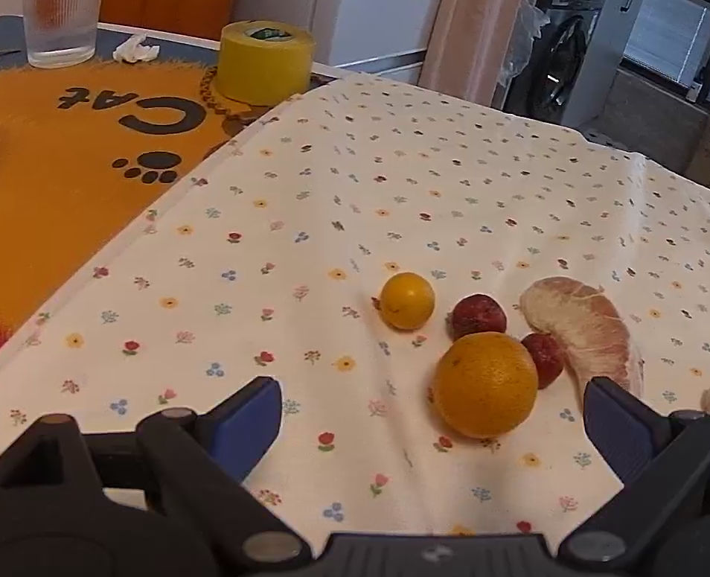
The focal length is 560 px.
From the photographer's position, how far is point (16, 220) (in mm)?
268

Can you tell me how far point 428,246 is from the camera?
30.5 cm

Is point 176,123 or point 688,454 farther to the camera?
point 176,123

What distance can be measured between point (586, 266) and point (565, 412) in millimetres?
118

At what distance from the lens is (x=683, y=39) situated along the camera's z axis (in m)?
2.195

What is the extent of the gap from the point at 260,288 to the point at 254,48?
0.754 feet

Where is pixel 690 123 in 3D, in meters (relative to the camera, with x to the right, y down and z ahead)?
(1.587, -0.786, 2.220)

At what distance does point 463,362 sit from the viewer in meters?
0.199

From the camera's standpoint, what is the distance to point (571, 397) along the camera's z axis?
0.774 ft

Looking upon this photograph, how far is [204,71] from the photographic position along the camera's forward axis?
1.492ft

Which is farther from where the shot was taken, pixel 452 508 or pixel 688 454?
pixel 452 508

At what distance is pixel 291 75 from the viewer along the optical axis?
16.27 inches

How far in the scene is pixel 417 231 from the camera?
1.035 ft

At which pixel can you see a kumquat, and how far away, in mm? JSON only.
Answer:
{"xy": [408, 301], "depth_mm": 245}

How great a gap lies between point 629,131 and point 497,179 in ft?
8.386

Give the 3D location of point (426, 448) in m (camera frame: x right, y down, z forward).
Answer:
(0.026, 0.062, 0.206)

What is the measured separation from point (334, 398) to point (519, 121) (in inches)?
14.95

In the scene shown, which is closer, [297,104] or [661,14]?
[297,104]
